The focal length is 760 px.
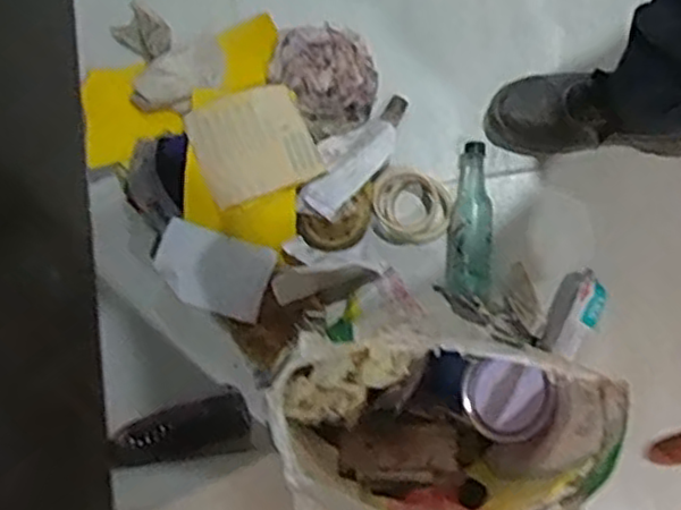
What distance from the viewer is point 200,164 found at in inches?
43.24

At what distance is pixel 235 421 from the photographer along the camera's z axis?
1.070m

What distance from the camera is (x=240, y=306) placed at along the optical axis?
1.059 m

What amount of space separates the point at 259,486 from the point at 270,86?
0.571 m

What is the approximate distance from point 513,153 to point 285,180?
1.095 ft

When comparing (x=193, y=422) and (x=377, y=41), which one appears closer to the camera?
(x=193, y=422)

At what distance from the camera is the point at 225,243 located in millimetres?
1078

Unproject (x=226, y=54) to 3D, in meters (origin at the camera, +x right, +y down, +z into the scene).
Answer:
(-0.172, -0.301, 1.146)

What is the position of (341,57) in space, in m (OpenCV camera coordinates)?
(0.001, -0.300, 1.153)

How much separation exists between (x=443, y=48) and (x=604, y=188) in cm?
32.0

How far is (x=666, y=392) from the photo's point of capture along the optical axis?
103.2 centimetres

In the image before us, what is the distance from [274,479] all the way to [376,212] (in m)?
0.400

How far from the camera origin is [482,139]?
1.116m

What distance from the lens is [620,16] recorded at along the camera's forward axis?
113.9cm

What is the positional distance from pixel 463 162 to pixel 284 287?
0.324 m

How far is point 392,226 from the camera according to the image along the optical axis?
3.595 ft

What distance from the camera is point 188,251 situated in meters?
1.076

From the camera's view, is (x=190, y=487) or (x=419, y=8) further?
(x=419, y=8)

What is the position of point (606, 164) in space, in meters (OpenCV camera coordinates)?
(0.384, -0.130, 1.099)

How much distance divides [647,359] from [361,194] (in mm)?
458
